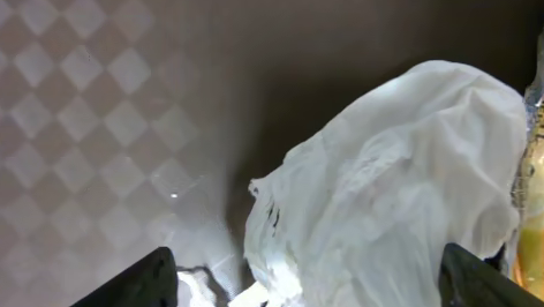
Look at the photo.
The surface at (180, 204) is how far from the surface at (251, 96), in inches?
around 1.7in
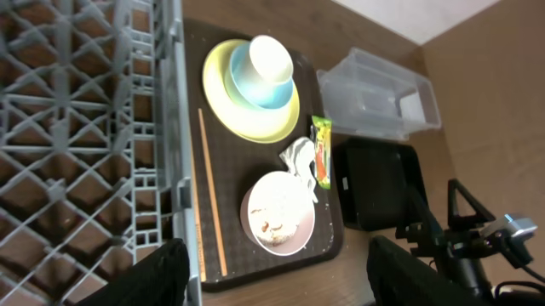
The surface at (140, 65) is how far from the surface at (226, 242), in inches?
around 10.6in
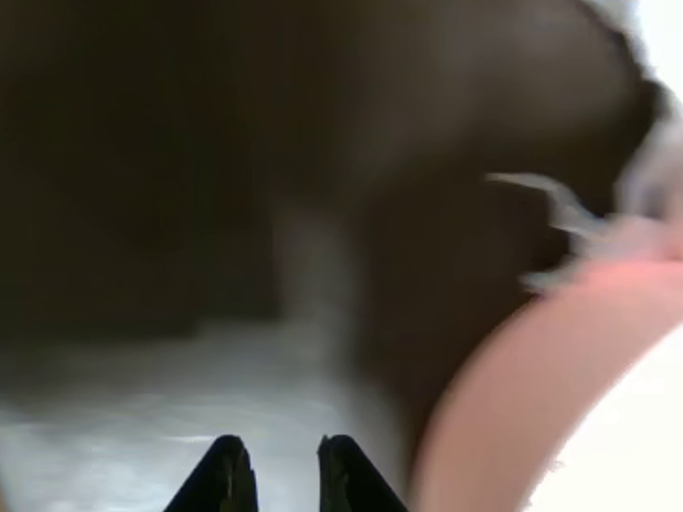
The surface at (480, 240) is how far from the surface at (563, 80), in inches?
around 1.4in
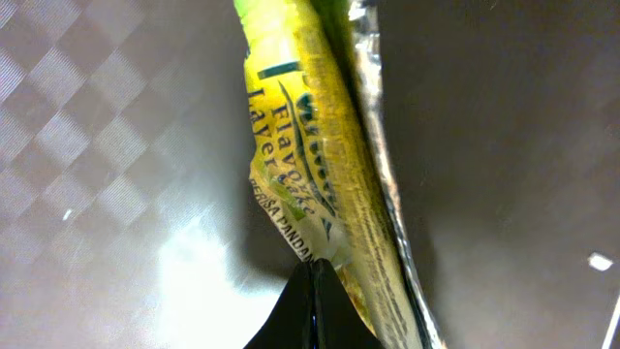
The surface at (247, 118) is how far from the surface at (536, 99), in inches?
around 3.2in
